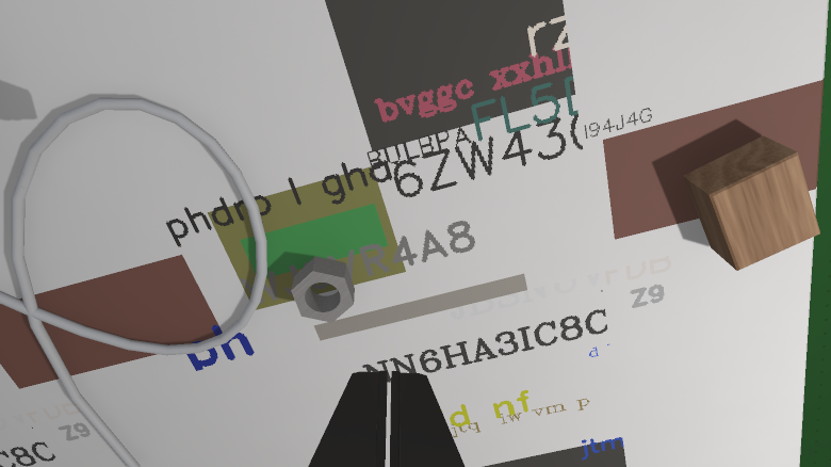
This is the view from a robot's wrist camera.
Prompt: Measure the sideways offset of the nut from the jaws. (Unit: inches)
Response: 1.3 inches left.

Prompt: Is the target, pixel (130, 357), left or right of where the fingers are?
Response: Left.

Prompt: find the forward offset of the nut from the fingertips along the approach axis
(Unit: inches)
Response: 4.4 inches.

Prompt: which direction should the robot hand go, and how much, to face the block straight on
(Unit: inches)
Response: 5.8 inches right, 0.3 inches up.

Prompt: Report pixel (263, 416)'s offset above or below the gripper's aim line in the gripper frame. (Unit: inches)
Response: 5.2 inches down.

